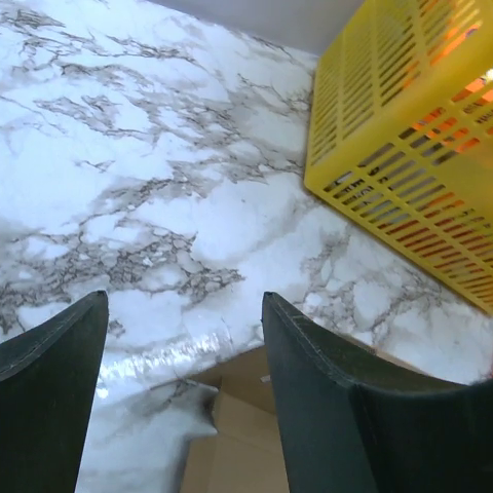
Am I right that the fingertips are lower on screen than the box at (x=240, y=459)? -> No.
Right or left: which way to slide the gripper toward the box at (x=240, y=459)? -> Should be right.
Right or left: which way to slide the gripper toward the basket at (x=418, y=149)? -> Should be right.
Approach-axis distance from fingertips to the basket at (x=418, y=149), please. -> Something like 0.215 m.
